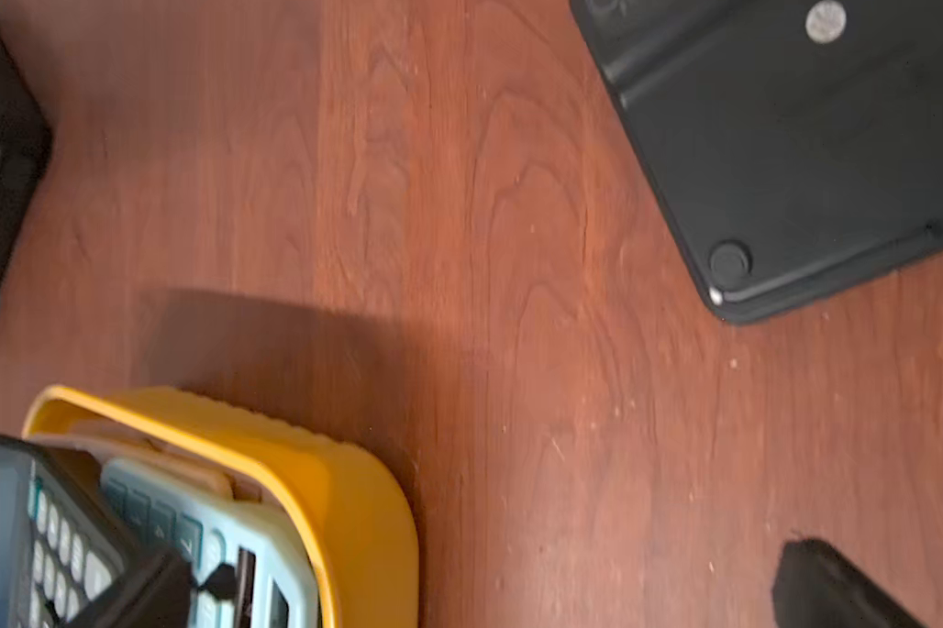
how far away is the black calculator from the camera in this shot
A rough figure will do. 11in
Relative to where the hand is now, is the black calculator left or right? left
